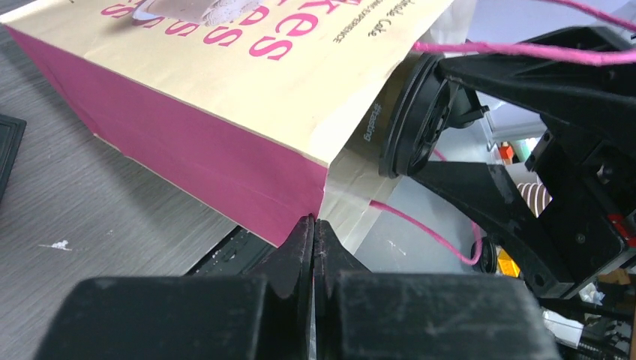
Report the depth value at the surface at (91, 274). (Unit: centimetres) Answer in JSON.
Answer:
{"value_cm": 30}
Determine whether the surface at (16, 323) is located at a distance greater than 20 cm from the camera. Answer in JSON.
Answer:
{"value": true}
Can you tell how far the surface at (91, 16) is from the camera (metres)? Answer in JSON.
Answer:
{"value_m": 0.22}
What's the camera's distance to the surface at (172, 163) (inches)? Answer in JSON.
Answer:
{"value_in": 9}
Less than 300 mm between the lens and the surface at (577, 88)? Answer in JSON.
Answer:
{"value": true}
